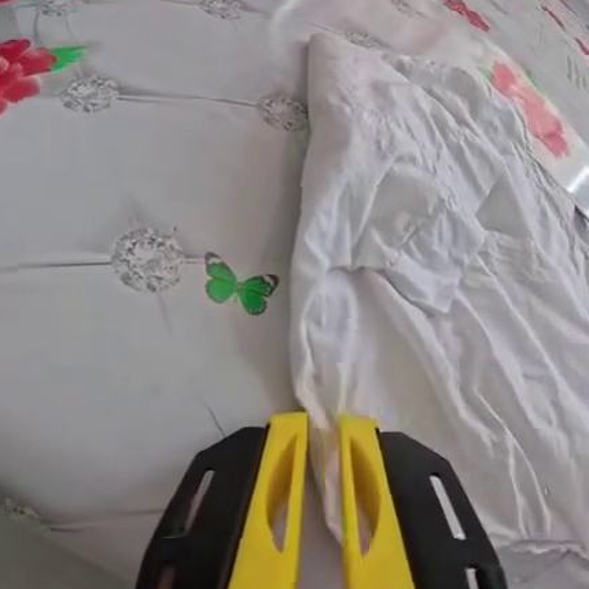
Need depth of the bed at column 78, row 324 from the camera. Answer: 7.4 inches
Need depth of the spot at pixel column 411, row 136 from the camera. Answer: 11.0 inches
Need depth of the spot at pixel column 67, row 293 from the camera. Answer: 7.5 inches
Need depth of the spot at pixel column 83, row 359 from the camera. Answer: 7.1 inches
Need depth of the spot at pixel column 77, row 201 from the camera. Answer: 8.3 inches
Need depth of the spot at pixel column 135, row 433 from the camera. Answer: 7.0 inches
